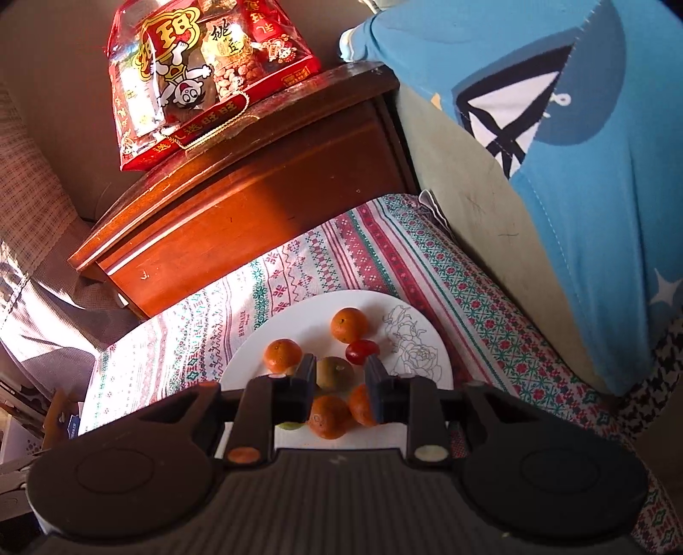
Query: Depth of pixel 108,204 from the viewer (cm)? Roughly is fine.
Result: 69 cm.
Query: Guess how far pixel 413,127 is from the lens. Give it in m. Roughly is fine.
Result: Pixel 413,127 sits about 0.30 m away.
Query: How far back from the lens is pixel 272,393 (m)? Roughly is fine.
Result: About 0.09 m from the camera.
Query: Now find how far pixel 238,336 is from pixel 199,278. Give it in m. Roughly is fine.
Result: They're about 0.14 m apart.
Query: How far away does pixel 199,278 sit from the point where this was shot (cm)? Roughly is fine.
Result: It's 41 cm away.
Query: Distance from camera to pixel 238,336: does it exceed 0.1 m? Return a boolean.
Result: true
